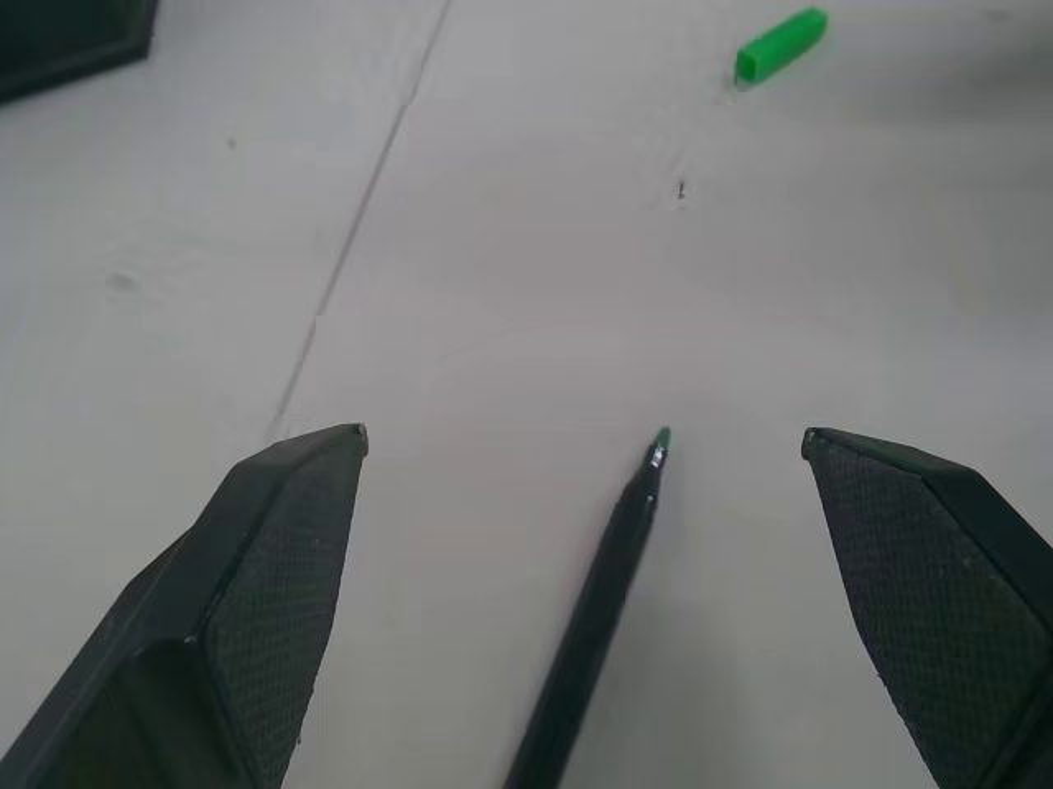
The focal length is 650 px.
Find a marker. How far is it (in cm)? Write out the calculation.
Location: (589, 632)
Endpoints: (576, 604), (619, 620)
Span in the image = √((619 − 576)² + (620 − 604)²) = 46 px
Actual span ≈ 1.1 cm
Distance = focal length × actual span / span in the image = 650 × 1.1 / 46 = 15.5 cm
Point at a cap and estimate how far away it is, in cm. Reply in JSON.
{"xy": [780, 45], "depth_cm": 22.8}
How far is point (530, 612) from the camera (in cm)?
16.0
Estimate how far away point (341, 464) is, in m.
0.09
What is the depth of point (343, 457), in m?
0.09
